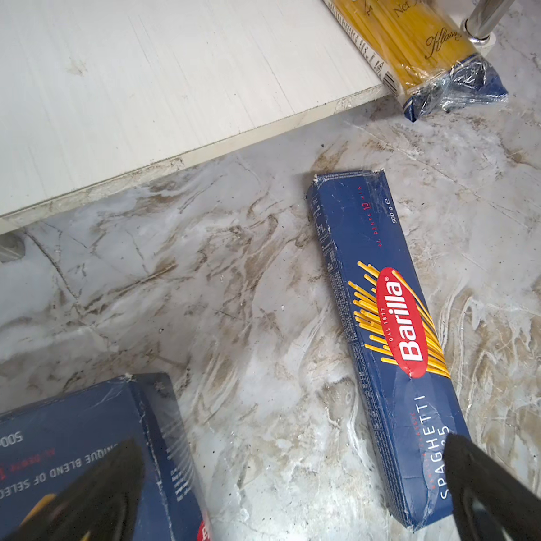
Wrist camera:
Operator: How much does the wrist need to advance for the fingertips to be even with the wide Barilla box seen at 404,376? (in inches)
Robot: Approximately 4.4 inches.
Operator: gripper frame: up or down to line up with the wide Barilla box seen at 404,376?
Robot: Down.
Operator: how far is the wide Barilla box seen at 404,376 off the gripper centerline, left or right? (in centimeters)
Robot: 8.3 centimeters right.
